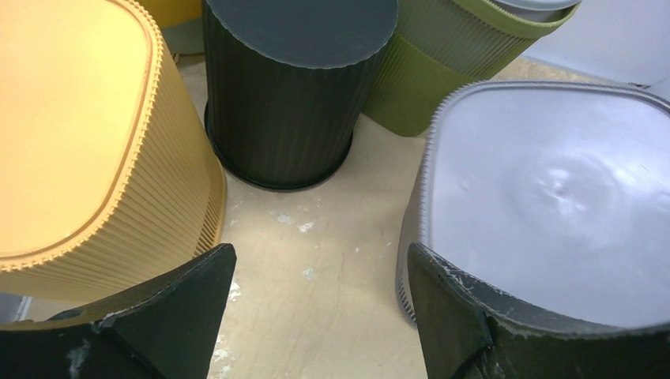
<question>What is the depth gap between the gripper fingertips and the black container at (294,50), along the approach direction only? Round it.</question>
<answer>20 cm</answer>
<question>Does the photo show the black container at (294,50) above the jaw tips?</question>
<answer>yes</answer>
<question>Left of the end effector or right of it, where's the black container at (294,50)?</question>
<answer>left</answer>
